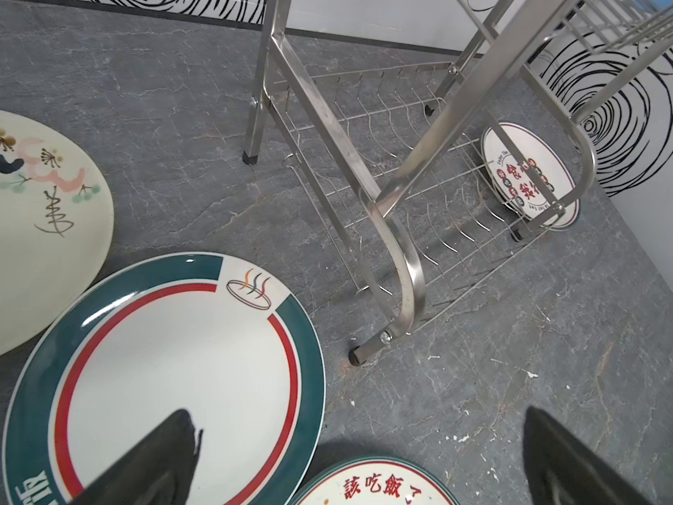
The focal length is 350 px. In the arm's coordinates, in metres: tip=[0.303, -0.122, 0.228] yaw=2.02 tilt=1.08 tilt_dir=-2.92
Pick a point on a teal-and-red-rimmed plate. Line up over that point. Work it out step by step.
Teal-and-red-rimmed plate: pixel (373, 495)
Where the gripper would land: (245, 451)
Gap right in the picture ~ 0.104 m
Gap up in the picture ~ -0.029 m
Picture right, in the arm's axes = (cos(yaw), sin(yaw)) = (cos(2.02), sin(2.02)) = (-0.434, 0.901)
Picture up, in the arm's axes = (-sin(yaw), cos(yaw)) = (-0.901, -0.434)
Move = gap right * picture right + gap up * picture up = 0.104 * (-0.434, 0.901) + (-0.029) * (-0.901, -0.434) = (-0.019, 0.106) m
Target = tip + move = (0.303, -0.122) + (-0.019, 0.106) = (0.284, -0.016) m
Distance to move = sqrt((-0.019)**2 + 0.106**2) = 0.108 m
Lined up before the move (within 0.02 m)? 0.108 >= 0.02, so no
